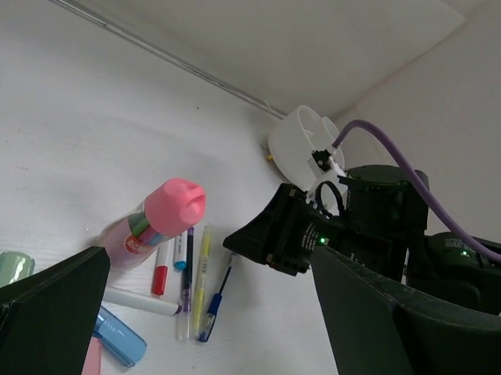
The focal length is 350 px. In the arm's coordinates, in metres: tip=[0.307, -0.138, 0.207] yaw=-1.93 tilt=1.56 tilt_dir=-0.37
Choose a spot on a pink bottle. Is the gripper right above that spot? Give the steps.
Pink bottle: pixel (176, 206)
Spot straight below the gripper: (48, 354)
Gap right in the image ≈ 0.025 m
Gap up in the image ≈ 0.086 m
Image right, in the arm's axes = (cos(yaw), sin(yaw)) = (cos(-1.93), sin(-1.93)) = (-0.352, -0.936)
Image up, in the arm's axes = (-sin(yaw), cos(yaw)) = (0.936, -0.352)
Move = gap right * image right + gap up * image up = 0.025 * (-0.352, -0.936) + 0.086 * (0.936, -0.352) = (0.072, -0.054) m
New position = tip + move = (0.307, -0.138) + (0.072, -0.054) = (0.379, -0.192) m
Distance to move = sqrt(0.072^2 + (-0.054)^2) = 0.090 m
Lined up (within 0.02 m)? 0.090 >= 0.02, so no
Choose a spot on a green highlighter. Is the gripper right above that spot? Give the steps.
Green highlighter: pixel (13, 267)
Spot straight below the gripper: (48, 354)
Gap right in the image ≈ -0.049 m
Gap up in the image ≈ 0.051 m
Image right, in the arm's axes = (cos(yaw), sin(yaw)) = (cos(-1.93), sin(-1.93)) = (-0.352, -0.936)
Image up, in the arm's axes = (-sin(yaw), cos(yaw)) = (0.936, -0.352)
Move = gap right * image right + gap up * image up = -0.049 * (-0.352, -0.936) + 0.051 * (0.936, -0.352) = (0.065, 0.028) m
New position = tip + move = (0.307, -0.138) + (0.065, 0.028) = (0.372, -0.110) m
Distance to move = sqrt(0.065^2 + 0.028^2) = 0.071 m
Lined up (within 0.02 m)? 0.071 >= 0.02, so no
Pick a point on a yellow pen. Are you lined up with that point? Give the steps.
Yellow pen: pixel (206, 237)
Spot straight below the gripper: (48, 354)
Gap right in the image ≈ 0.149 m
Gap up in the image ≈ 0.177 m
Image right, in the arm's axes = (cos(yaw), sin(yaw)) = (cos(-1.93), sin(-1.93)) = (-0.352, -0.936)
Image up, in the arm's axes = (-sin(yaw), cos(yaw)) = (0.936, -0.352)
Move = gap right * image right + gap up * image up = 0.149 * (-0.352, -0.936) + 0.177 * (0.936, -0.352) = (0.113, -0.202) m
New position = tip + move = (0.307, -0.138) + (0.113, -0.202) = (0.420, -0.340) m
Distance to move = sqrt(0.113^2 + (-0.202)^2) = 0.231 m
Lined up (within 0.02 m)? 0.231 >= 0.02, so no
